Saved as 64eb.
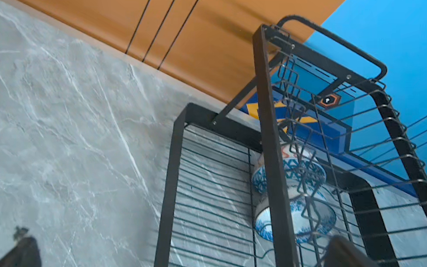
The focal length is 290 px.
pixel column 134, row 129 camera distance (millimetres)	478
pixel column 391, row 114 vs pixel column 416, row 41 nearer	pixel column 391, row 114
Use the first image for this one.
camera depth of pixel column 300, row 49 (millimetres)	378
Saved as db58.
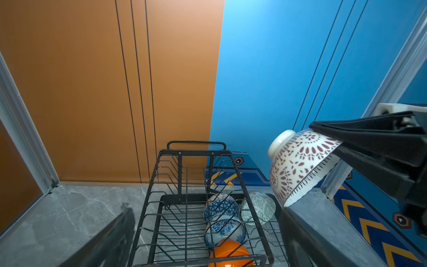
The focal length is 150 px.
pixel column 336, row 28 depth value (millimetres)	436
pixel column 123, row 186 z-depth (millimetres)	600
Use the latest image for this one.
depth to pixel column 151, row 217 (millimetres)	508
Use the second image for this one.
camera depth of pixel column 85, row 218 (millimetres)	483
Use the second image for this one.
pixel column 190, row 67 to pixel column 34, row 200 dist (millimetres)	729
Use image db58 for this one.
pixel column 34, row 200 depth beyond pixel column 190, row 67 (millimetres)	95
